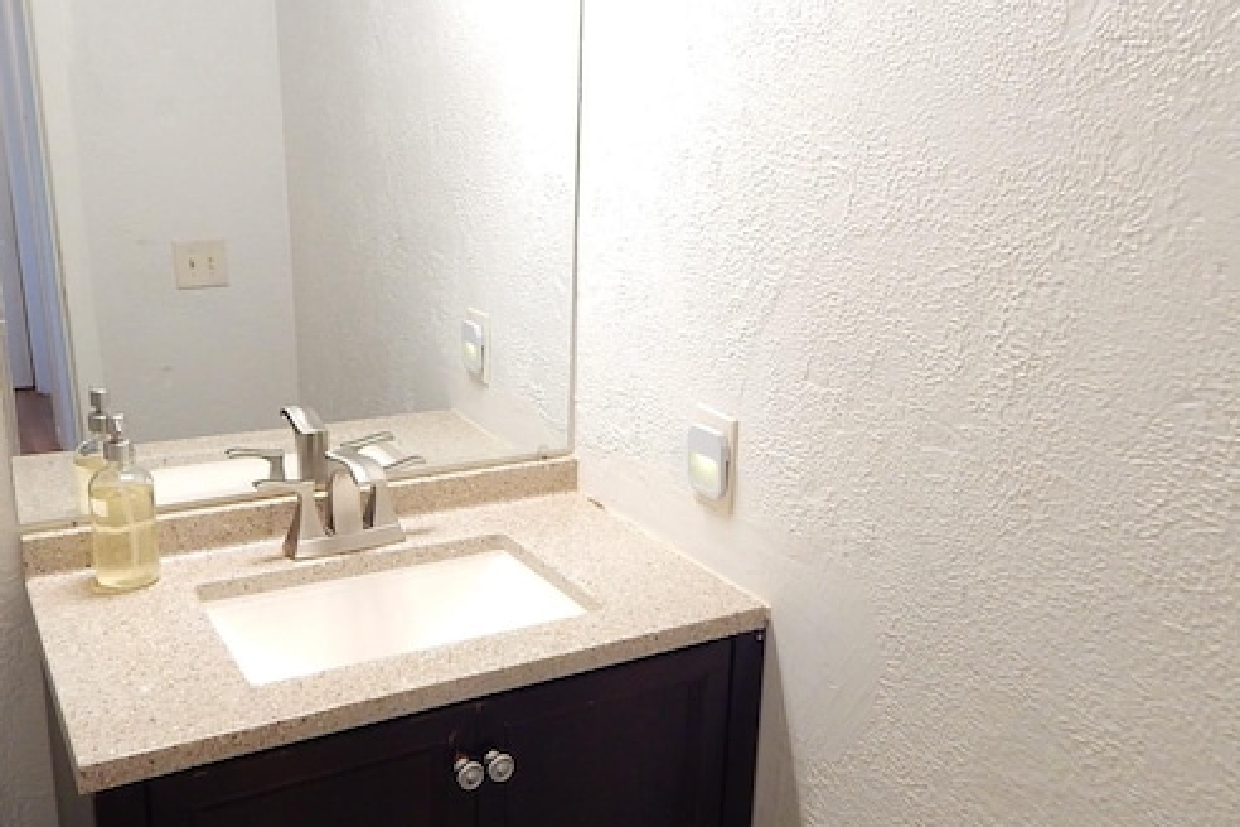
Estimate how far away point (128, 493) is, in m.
1.275
